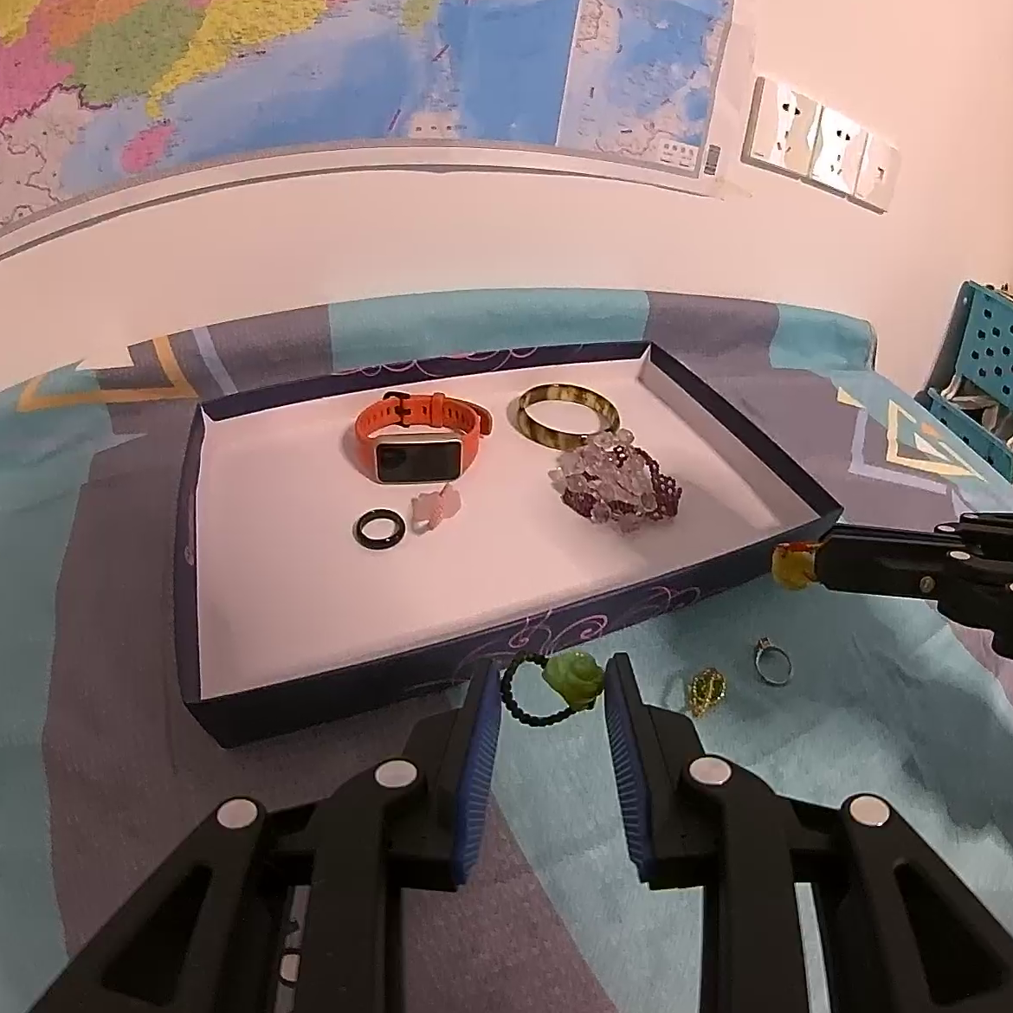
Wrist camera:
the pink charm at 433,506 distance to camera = 9 in
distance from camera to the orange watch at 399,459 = 10 in
